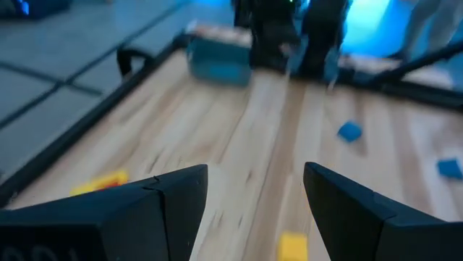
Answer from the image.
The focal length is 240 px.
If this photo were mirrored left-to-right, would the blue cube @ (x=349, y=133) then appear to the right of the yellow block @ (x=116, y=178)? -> No.
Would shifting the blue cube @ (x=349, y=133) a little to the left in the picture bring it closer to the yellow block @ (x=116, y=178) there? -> Yes.
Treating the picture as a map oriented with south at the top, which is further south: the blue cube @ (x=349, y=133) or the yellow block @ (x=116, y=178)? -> The blue cube.
